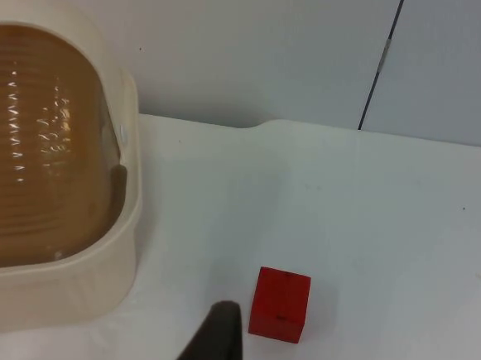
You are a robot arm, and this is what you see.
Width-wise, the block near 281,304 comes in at 5 cm.
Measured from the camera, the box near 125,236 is 40 cm away.
